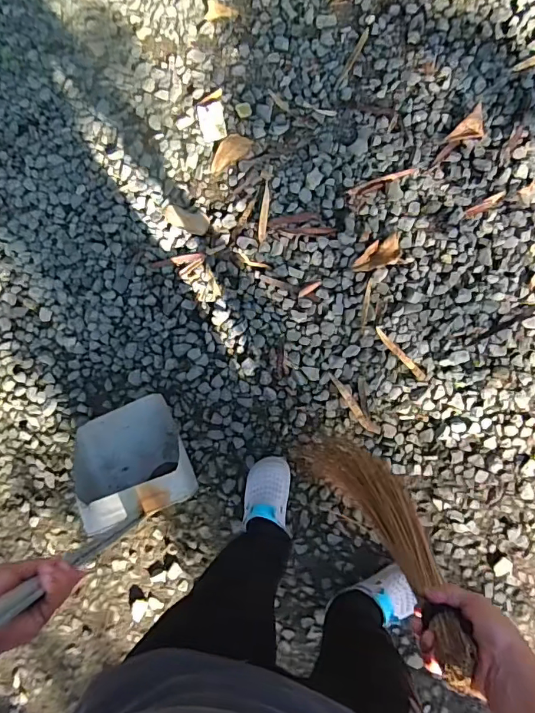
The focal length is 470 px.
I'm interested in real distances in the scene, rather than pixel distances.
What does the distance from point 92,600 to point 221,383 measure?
2.222 ft

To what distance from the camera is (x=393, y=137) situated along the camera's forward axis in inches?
50.27

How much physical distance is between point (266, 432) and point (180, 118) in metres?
0.945

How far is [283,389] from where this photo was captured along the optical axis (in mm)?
1236

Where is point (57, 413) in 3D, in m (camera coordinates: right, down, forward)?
(-0.600, 0.162, 1.339)

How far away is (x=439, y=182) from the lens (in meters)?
1.240

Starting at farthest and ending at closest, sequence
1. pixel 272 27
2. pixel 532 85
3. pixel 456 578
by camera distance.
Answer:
pixel 272 27
pixel 532 85
pixel 456 578

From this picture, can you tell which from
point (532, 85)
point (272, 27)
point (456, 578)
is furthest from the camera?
point (272, 27)

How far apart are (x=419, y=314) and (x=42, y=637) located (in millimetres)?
1314

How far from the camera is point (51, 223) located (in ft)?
4.579

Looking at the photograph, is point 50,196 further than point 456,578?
Yes

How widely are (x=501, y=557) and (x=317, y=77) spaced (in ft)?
4.454

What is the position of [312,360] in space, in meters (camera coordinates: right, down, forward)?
(0.119, 0.010, 1.235)

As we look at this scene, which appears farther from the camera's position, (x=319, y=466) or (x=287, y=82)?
(x=287, y=82)

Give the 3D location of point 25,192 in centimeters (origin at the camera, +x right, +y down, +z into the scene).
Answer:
(-73.4, -49.6, 142.2)

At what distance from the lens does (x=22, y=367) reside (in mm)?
1364

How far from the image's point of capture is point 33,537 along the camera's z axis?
131.5 cm

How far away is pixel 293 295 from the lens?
1.257m

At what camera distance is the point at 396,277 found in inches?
48.05

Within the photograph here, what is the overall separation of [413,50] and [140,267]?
978 millimetres

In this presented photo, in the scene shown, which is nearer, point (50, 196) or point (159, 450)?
point (159, 450)

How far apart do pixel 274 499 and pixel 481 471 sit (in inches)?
20.00

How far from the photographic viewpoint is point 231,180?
1.327 m
